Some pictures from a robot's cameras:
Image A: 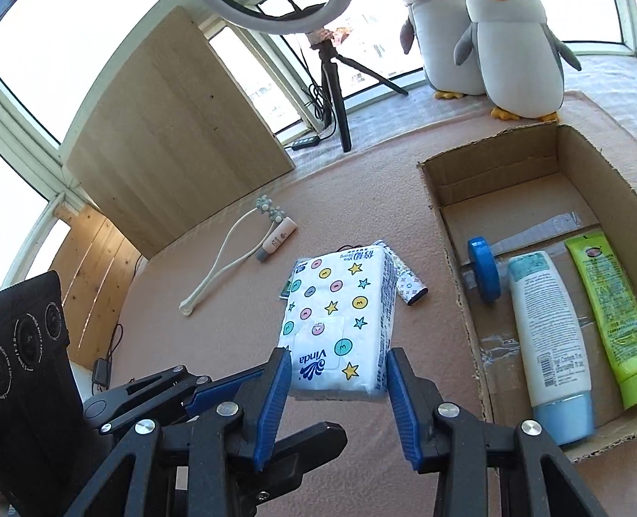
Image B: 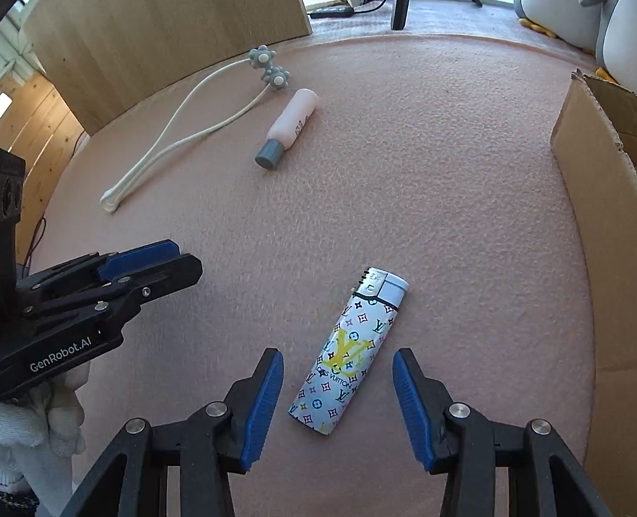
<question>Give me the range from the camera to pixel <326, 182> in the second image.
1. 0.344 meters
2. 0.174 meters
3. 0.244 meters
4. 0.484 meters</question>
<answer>2.</answer>
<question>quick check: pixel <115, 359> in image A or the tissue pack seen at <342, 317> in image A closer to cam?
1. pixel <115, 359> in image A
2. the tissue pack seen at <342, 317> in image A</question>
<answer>2.</answer>
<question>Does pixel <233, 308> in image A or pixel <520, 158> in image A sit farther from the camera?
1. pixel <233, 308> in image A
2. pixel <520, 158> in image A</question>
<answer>1.</answer>
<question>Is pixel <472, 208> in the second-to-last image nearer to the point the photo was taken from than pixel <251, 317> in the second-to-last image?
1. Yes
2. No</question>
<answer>1.</answer>
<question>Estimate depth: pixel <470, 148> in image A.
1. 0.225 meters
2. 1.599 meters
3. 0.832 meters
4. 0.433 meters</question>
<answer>1.</answer>
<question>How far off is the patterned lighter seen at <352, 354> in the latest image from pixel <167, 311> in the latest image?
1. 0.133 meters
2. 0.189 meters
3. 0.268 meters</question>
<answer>1.</answer>
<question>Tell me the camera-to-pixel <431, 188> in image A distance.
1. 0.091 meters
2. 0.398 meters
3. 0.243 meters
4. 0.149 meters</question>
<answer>3.</answer>
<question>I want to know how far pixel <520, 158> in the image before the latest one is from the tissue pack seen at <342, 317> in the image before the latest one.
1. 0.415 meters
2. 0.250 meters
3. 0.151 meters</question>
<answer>2.</answer>
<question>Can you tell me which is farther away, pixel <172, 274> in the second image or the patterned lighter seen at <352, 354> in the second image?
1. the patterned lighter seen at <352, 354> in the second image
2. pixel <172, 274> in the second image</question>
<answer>2.</answer>
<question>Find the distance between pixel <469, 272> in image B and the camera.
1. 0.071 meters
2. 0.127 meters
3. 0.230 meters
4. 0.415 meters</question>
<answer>2.</answer>
